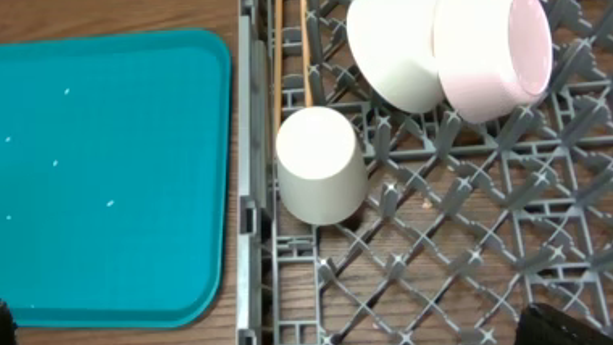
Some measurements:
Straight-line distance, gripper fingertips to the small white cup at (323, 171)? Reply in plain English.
Measured from the fingertips, the small white cup at (323, 171) is 270 millimetres away.

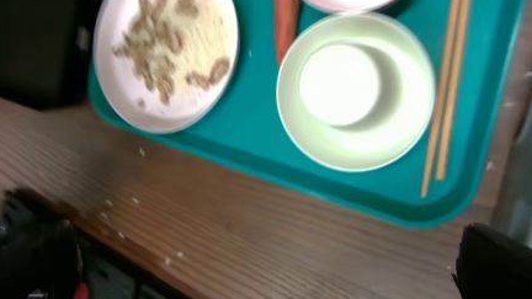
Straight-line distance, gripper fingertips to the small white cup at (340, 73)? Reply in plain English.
Measured from the fingertips, the small white cup at (340, 73) is 185 millimetres away.

